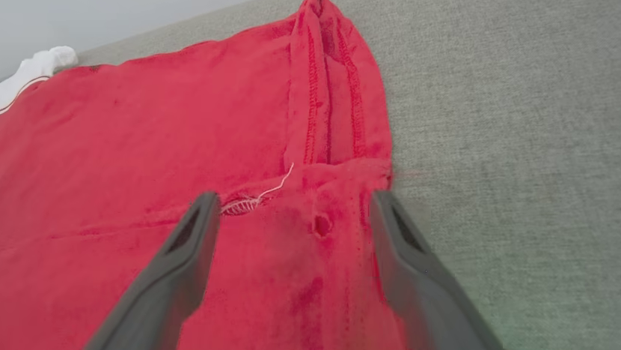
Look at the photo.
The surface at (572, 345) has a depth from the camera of 12.7 cm.
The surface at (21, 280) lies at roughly 20.3 cm from the camera.
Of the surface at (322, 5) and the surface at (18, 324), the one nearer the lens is the surface at (18, 324).
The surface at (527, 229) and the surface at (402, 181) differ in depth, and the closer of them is the surface at (527, 229).
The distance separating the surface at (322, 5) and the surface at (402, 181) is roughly 13.3 cm.
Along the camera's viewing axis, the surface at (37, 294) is 19.5 cm out.
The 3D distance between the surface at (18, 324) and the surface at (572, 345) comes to 24.7 cm.
